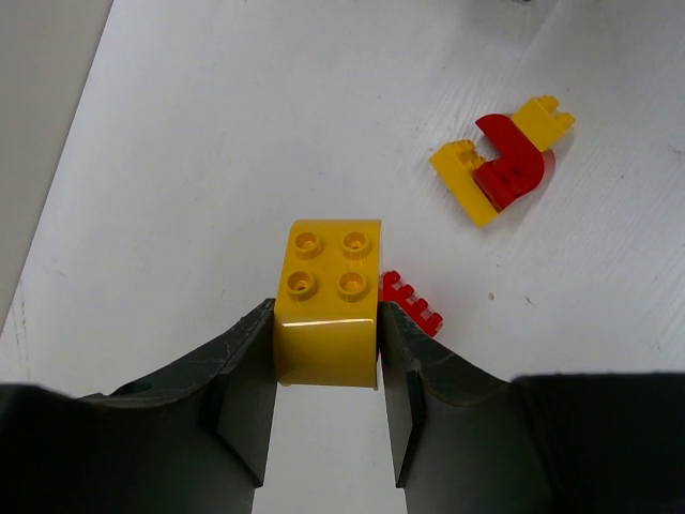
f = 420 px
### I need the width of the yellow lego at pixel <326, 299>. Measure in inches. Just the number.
1.2

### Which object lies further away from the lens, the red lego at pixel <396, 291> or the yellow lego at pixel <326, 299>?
red lego

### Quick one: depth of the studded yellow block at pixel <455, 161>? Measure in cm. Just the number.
29.7

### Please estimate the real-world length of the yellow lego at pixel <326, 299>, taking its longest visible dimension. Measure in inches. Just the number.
2.2

